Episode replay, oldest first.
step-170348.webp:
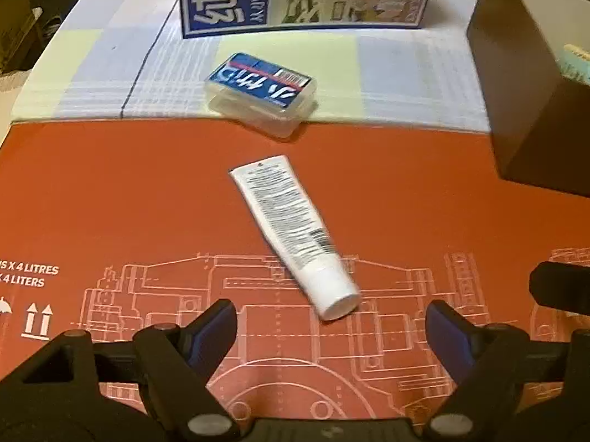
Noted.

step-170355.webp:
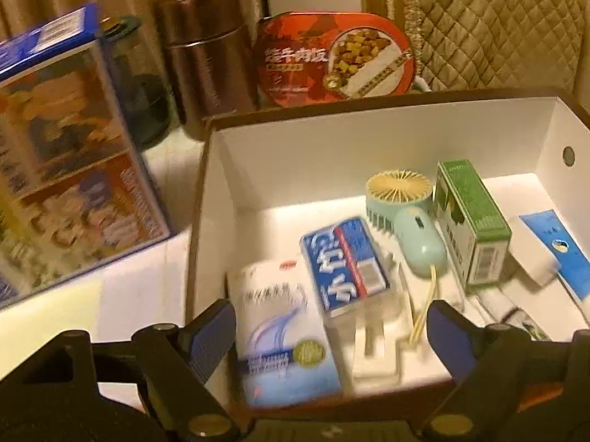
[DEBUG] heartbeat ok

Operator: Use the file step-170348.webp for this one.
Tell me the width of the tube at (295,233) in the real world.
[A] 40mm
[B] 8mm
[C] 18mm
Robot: A
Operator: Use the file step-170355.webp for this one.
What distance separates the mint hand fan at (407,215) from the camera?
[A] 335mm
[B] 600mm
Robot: A
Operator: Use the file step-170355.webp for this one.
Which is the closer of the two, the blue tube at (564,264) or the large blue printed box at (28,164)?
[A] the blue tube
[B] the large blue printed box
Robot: B
